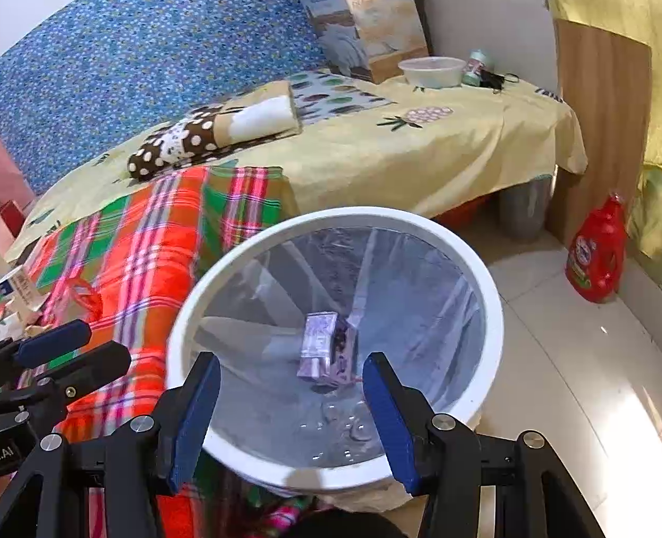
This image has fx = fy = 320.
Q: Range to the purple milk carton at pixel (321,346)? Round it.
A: 32 cm.
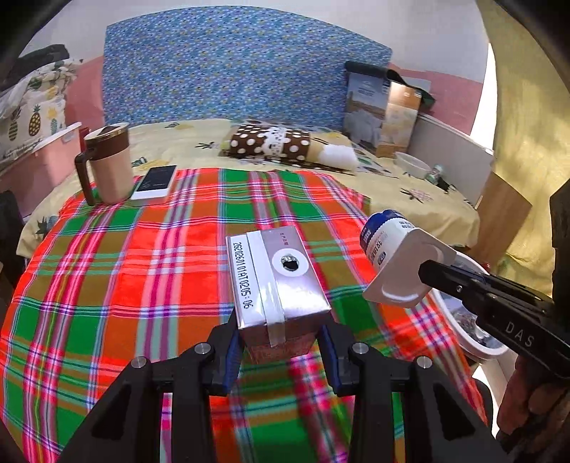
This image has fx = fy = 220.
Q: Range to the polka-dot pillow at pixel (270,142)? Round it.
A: 70 cm.
